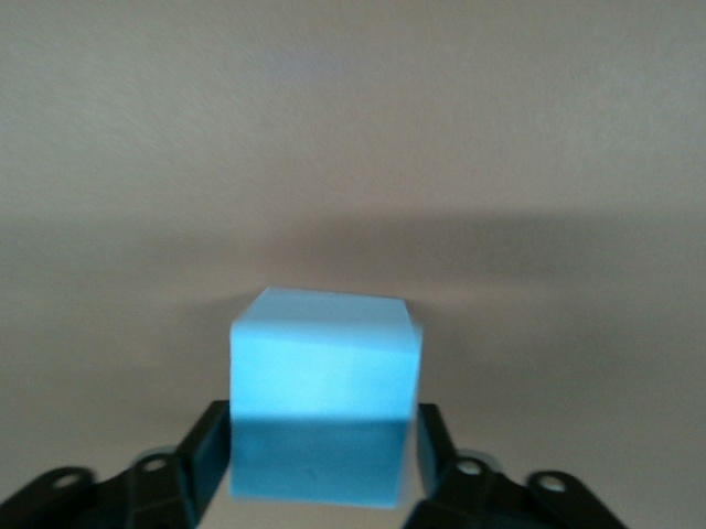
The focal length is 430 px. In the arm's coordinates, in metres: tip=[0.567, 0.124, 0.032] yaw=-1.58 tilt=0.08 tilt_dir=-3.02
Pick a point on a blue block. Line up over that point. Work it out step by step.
Blue block: at (322, 380)
Going straight down, the gripper lands at: (327, 421)
Offset right in the image ≈ 0.000 m
Offset up in the image ≈ 0.029 m
Image right, in the arm's axes = (cos(yaw), sin(yaw)) = (cos(-1.58), sin(-1.58)) = (-0.009, -1.000)
Image up, in the arm's axes = (-sin(yaw), cos(yaw)) = (1.000, -0.009)
Move = offset right × image right + offset up × image up = 0.000 × (-0.009, -1.000) + 0.029 × (1.000, -0.009) = (0.029, 0.000) m
Target = tip + move = (0.567, 0.124) + (0.029, 0.000) = (0.596, 0.124) m
Distance to move = √(0.029² + 0.000²) = 0.029 m
Lined up before the move (within 0.02 m)? 0.029 ≥ 0.02, so no
